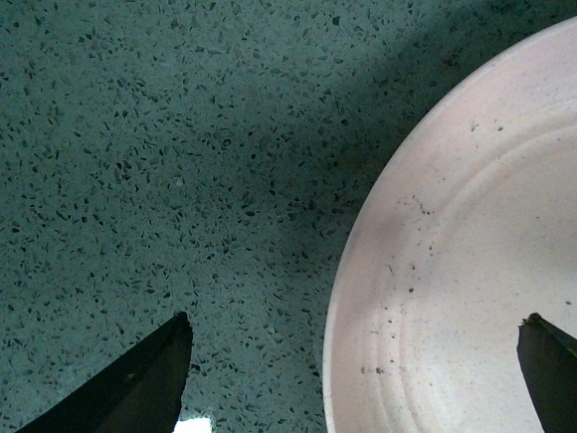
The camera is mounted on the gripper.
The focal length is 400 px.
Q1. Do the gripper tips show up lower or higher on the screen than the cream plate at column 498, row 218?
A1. lower

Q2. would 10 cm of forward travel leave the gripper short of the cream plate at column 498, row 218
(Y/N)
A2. N

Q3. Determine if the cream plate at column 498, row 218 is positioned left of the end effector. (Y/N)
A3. N

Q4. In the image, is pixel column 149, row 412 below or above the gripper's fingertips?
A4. below

